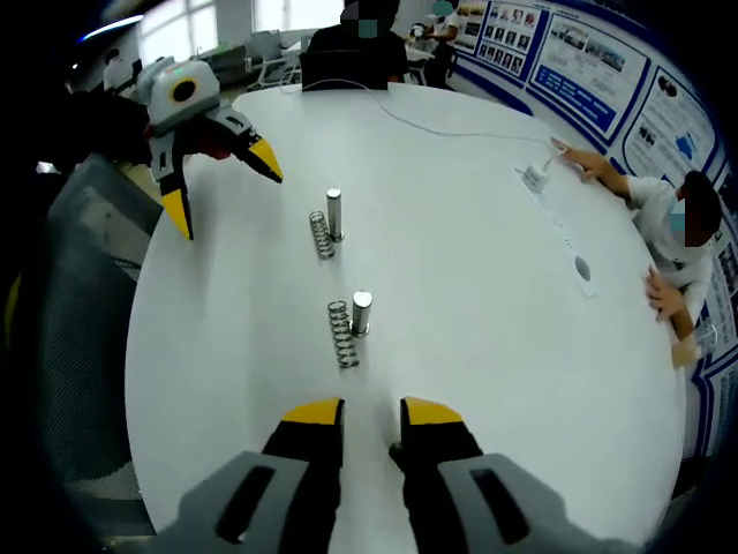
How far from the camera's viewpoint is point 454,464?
1.96 inches

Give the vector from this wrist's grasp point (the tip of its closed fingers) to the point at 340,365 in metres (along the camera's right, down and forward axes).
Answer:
(-0.029, 0.000, 0.053)

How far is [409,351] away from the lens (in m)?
0.189

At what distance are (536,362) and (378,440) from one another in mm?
166

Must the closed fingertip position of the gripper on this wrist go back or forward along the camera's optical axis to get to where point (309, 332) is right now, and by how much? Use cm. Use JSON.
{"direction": "forward", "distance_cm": 6.3}

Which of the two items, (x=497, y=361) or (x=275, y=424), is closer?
(x=275, y=424)

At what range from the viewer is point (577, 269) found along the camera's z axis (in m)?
0.261

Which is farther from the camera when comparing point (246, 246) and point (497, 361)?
point (246, 246)

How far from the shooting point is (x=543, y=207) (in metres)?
0.315

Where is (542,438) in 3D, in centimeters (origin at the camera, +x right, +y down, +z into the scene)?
(16.2, 14.6, 15.5)

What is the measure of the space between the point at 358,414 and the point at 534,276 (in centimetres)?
24.1

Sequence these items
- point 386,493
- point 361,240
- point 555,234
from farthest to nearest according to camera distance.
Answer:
1. point 555,234
2. point 361,240
3. point 386,493

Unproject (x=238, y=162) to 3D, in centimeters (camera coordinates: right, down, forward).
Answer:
(-20.2, -18.4, 29.0)

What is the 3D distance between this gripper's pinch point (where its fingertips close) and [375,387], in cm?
5.0

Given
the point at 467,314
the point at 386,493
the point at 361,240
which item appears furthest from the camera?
the point at 361,240

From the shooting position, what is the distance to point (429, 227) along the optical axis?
0.255 meters

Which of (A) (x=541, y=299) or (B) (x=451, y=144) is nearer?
(A) (x=541, y=299)

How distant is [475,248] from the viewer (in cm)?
24.9

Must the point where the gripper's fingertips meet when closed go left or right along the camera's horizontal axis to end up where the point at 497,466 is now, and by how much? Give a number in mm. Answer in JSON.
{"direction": "right", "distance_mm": 29}

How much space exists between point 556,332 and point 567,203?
1.007 ft

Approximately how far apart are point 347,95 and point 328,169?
0.340m

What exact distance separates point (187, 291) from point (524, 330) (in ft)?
1.112

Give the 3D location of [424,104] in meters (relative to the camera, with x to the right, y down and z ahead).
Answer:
(0.125, -0.437, 0.461)

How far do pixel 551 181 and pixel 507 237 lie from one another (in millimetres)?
276

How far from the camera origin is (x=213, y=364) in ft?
0.539

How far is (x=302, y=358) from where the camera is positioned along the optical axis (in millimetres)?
178

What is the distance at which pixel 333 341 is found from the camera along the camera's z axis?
0.188 meters
